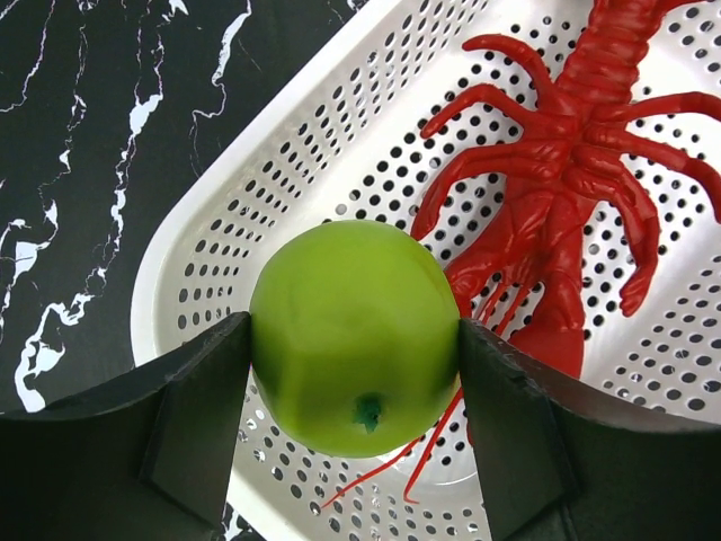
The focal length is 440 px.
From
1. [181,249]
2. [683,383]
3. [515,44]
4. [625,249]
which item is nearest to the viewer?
[181,249]

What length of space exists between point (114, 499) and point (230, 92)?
0.820 ft

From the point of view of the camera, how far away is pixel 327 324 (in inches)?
4.72

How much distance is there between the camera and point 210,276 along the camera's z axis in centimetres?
21.5

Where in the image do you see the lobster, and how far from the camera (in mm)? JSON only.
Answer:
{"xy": [563, 169], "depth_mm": 226}

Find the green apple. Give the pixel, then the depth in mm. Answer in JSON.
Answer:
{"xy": [355, 336], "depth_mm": 119}

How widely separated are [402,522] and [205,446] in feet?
0.539

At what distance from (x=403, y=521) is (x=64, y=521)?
206 mm

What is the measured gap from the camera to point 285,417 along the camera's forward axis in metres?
0.130

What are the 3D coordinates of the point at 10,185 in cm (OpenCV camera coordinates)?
(-21.1, -5.4, 26.0)

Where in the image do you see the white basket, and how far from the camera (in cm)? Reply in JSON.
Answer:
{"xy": [338, 135], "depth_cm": 23.3}

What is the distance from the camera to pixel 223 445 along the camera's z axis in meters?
0.118

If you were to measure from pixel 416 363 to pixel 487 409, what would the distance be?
22 mm

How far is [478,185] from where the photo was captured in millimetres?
265

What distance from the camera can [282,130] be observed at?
0.185m

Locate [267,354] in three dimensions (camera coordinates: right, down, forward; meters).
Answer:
(-0.028, 0.023, 0.129)

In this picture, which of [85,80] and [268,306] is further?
[85,80]

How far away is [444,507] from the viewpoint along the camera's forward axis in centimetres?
25.1

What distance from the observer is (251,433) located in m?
0.203

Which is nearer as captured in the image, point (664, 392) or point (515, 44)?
point (664, 392)
